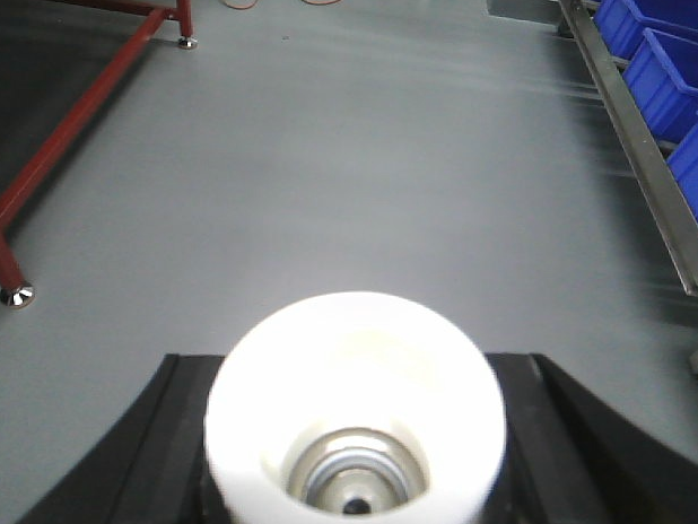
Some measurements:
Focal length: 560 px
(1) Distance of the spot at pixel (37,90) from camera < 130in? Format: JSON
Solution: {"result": true}
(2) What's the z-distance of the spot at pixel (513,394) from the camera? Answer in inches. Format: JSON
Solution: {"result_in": 4.7}
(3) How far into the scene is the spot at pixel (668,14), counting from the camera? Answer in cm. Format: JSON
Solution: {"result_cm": 208.1}
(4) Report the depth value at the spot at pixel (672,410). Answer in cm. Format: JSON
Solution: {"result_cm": 138.4}
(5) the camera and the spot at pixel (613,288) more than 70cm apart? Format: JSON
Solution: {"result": true}
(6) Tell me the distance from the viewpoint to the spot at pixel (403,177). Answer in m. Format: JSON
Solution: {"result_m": 1.828}
